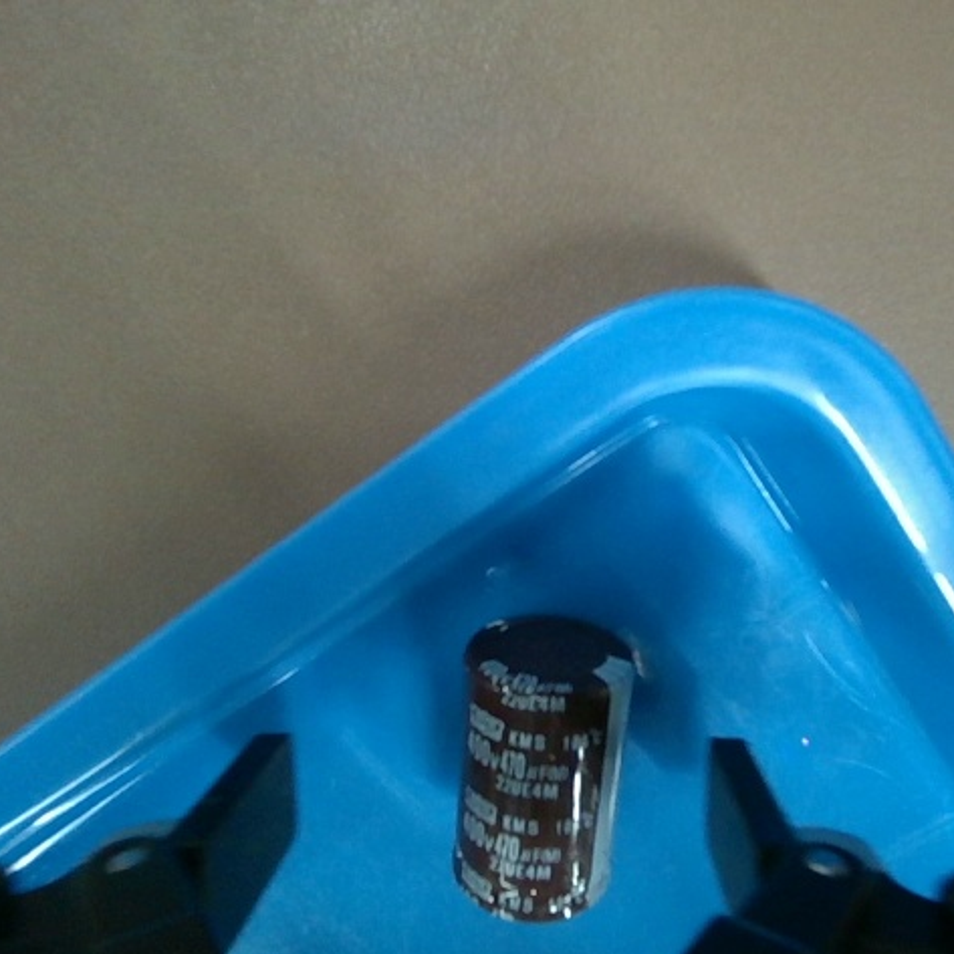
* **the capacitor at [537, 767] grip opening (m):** 0.026
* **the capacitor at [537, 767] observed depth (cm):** 12.6
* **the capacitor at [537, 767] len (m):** 0.053
